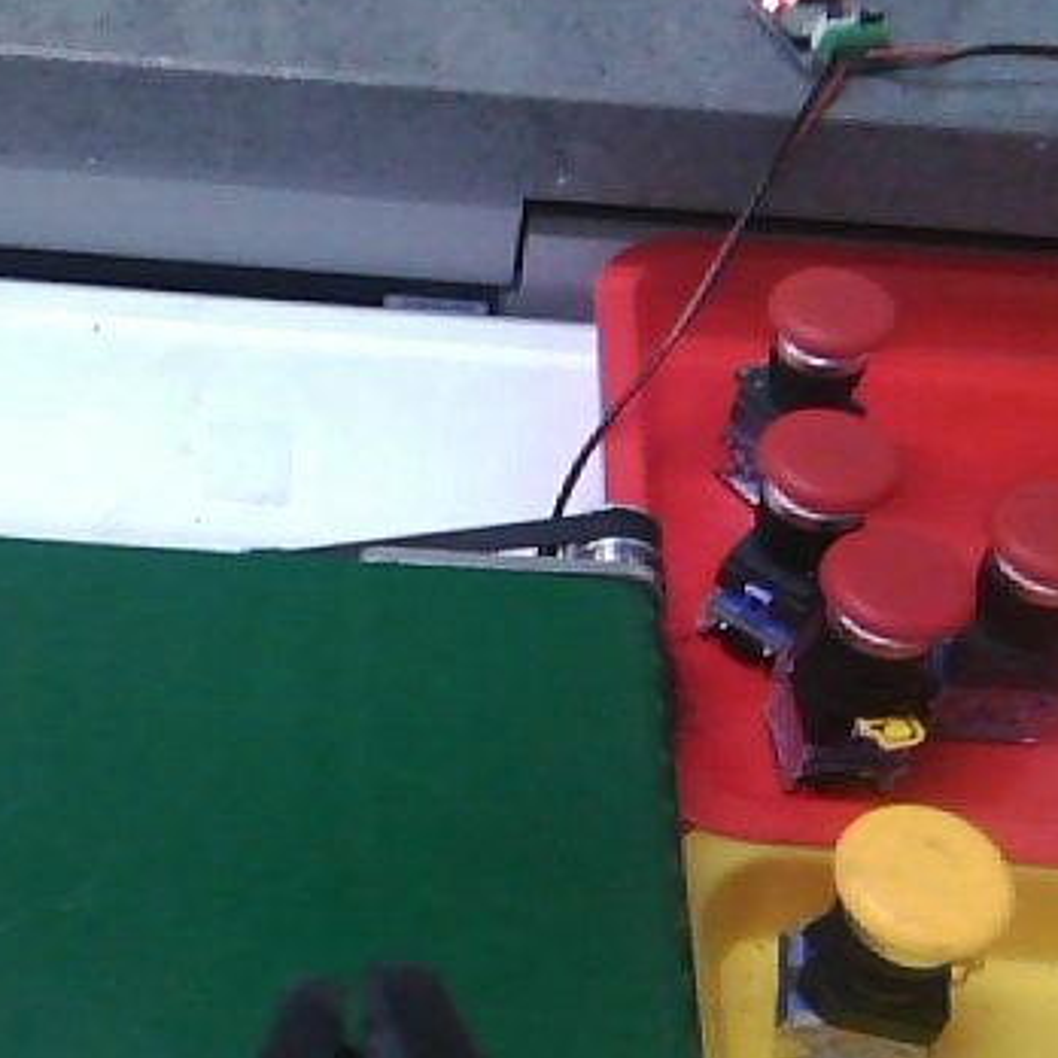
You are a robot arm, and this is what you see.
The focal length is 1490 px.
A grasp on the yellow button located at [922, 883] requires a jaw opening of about 3.7 cm.
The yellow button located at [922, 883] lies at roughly 32.4 cm from the camera.
